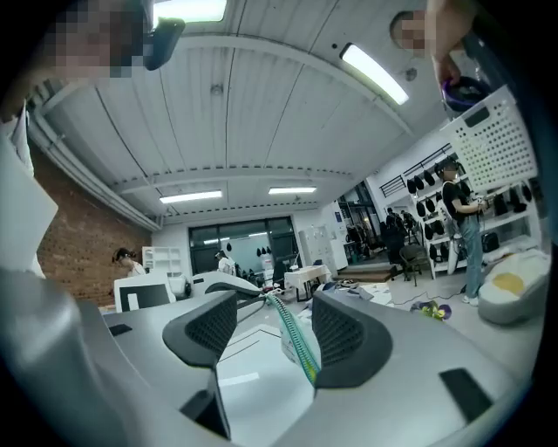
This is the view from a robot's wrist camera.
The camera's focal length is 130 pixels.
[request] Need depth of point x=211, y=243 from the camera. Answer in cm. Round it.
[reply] 396 cm
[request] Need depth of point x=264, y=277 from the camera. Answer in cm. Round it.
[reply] 364 cm
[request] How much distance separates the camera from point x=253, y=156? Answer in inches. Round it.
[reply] 86 in
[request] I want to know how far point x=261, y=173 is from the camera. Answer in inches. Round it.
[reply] 98 in
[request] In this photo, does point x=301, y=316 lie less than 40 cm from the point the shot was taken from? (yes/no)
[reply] no
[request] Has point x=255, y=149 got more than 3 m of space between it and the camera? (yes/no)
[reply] no
